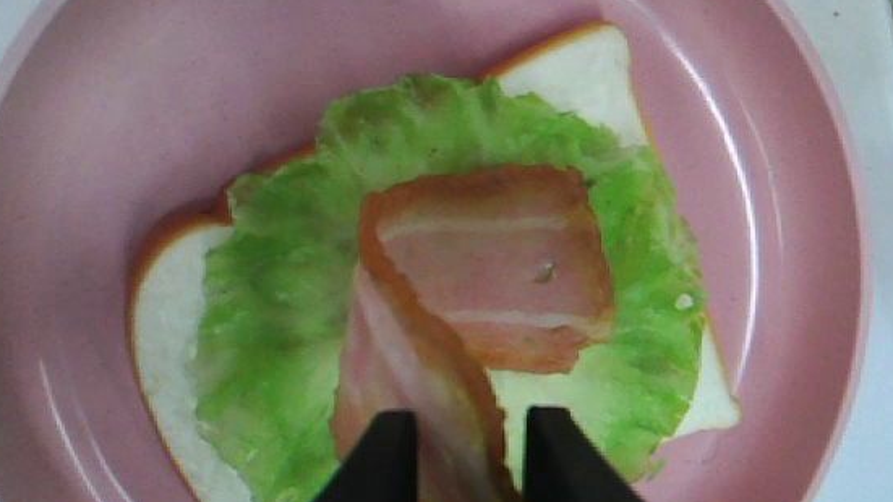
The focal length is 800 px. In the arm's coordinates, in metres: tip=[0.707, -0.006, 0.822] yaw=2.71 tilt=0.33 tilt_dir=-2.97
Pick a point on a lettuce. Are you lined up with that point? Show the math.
Lettuce: pixel (277, 282)
Spot straight below the gripper: (466, 466)
Gap right in the image ≈ -0.023 m
Gap up in the image ≈ 0.017 m
Image right, in the arm's axes = (cos(yaw), sin(yaw)) = (cos(2.71), sin(2.71)) = (-0.908, 0.418)
Image up, in the arm's axes = (-sin(yaw), cos(yaw)) = (-0.418, -0.908)
Move = gap right × image right + gap up × image up = -0.023 × (-0.908, 0.418) + 0.017 × (-0.418, -0.908) = (0.014, -0.025) m
Target = tip + move = (0.707, -0.006) + (0.014, -0.025) = (0.721, -0.031) m
Distance to move = √(0.014² + (-0.025)²) = 0.029 m
Lined up (within 0.02 m)? 0.029 ≥ 0.02, so no
